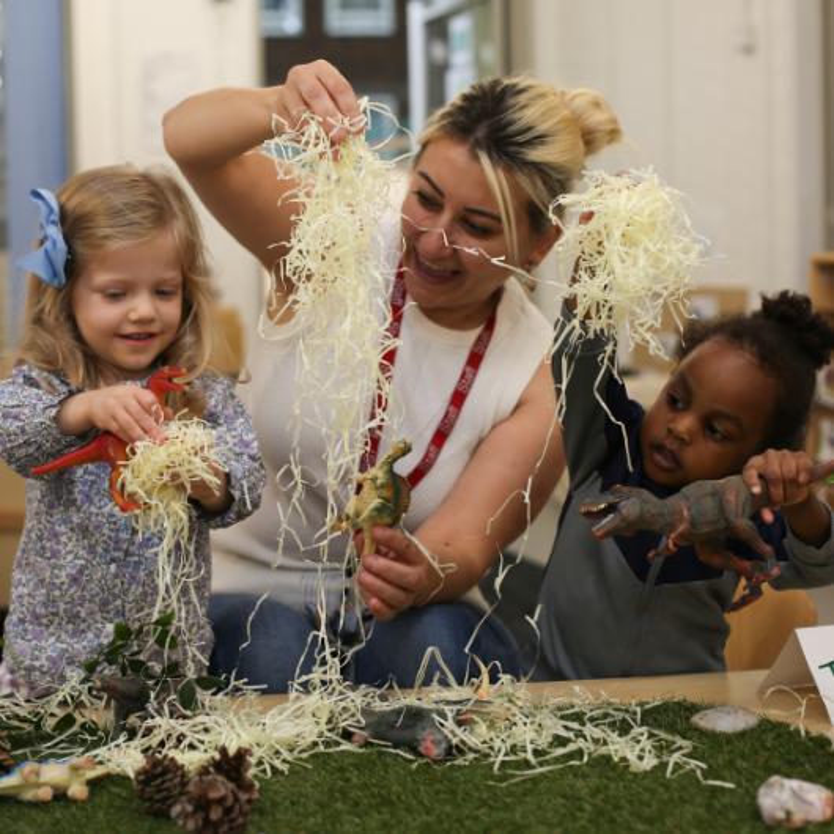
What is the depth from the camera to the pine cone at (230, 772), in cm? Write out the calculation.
Edge pixels: (200, 768), (256, 801)
Physical size across the line of sight ≈ 5.5 cm
Apparent size = √((256 - 200)² + (801 - 768)²) = 65 px
Focal length ≈ 2610 px
Distance = focal length × physical size / apparent size = 2610 × 5.5 / 65 = 220.8 cm
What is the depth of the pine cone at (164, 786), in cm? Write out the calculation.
Edge pixels: (176, 759), (144, 809)
Physical size across the line of sight ≈ 5.0 cm
Apparent size = √((176 - 144)² + (809 - 759)²) = 59 px
Distance = focal length × physical size / apparent size = 2610 × 5.0 / 59 = 221.2 cm
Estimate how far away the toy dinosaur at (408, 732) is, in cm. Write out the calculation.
Edge pixels: (355, 728), (454, 750)
Physical size across the line of sight ≈ 9.1 cm
Apparent size = √((454 - 355)² + (750 - 728)²) = 101 px
Distance = focal length × physical size / apparent size = 2610 × 9.1 / 101 = 235.2 cm
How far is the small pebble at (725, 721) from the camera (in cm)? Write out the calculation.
Edge pixels: (690, 719), (759, 719)
Physical size across the line of sight ≈ 6.3 cm
Apparent size = 759 - 690 = 69 px
Distance = focal length × physical size / apparent size = 2610 × 6.3 / 69 = 238.3 cm
